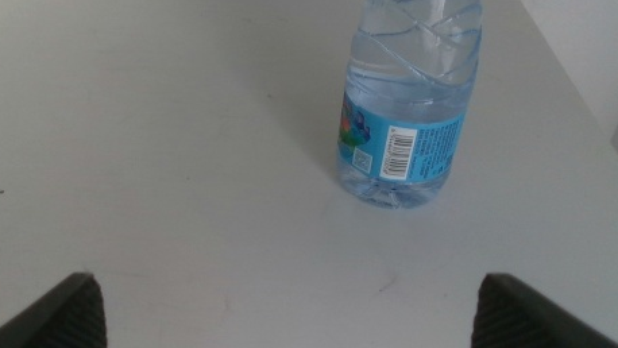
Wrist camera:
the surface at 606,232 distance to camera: 352 mm
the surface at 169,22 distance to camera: 527 mm
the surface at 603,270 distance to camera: 328 mm
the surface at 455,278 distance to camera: 313 mm
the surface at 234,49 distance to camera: 496 mm
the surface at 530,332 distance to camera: 99 mm
